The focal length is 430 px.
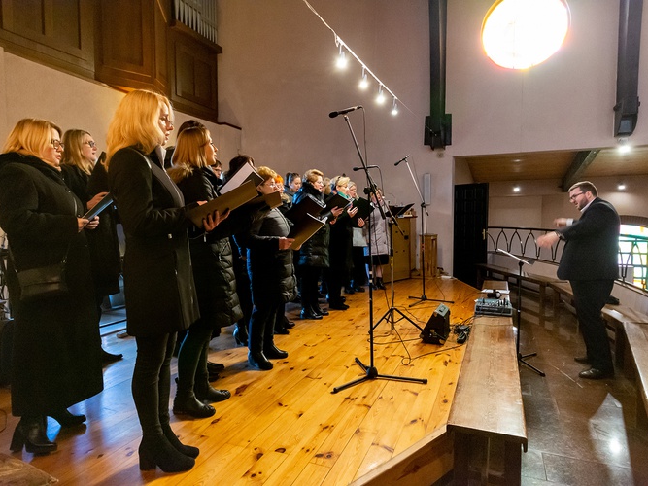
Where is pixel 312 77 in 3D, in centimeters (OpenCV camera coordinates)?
(-19, -266, 690)

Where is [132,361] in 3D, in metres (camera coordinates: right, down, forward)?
(-1.26, 0.78, 2.78)

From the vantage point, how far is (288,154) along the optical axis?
23.3 feet

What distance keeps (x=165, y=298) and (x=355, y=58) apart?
6300 mm

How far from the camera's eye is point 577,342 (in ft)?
13.4

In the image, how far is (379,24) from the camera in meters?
6.69

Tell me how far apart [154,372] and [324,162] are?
5832mm

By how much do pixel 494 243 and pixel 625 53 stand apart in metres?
4.79

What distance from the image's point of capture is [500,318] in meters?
3.35

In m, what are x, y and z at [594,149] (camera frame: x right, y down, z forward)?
(3.74, -1.30, 6.09)

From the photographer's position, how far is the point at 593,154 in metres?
6.83

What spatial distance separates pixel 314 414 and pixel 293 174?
2775mm

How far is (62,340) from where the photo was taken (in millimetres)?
1687

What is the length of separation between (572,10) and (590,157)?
232 centimetres

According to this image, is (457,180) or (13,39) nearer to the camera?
(13,39)

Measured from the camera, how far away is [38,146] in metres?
1.62

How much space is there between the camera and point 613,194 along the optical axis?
33.4 feet

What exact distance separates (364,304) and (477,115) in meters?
3.67

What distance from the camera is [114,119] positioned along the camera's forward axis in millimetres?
1436

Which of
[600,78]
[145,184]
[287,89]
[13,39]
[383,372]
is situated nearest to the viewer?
[145,184]

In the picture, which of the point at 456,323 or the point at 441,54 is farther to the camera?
the point at 441,54

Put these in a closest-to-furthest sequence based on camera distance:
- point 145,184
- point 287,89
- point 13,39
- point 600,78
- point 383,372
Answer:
point 145,184, point 383,372, point 13,39, point 600,78, point 287,89

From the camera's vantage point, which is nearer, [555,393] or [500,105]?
[555,393]
